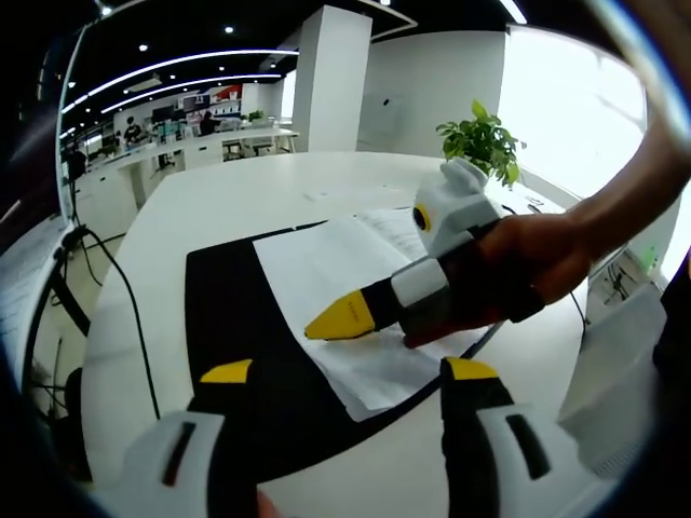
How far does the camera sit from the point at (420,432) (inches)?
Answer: The point at (420,432) sits about 5.4 inches away.
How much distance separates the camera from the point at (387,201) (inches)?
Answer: Somewhere near 20.8 inches.
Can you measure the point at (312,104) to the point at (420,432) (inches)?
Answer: Close to 116.0 inches.
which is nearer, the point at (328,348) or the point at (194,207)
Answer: The closer one is the point at (328,348).
